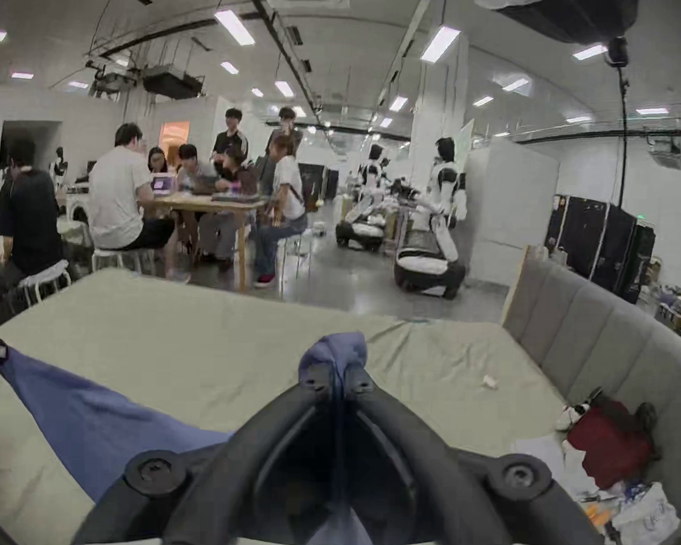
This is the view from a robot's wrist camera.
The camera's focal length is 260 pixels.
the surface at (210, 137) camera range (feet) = 18.1
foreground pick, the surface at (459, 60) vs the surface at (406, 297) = surface at (406, 297)
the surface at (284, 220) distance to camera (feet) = 7.1
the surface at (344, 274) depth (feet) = 9.2
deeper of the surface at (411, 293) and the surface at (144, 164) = surface at (411, 293)
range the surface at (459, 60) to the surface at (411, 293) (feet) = 18.6
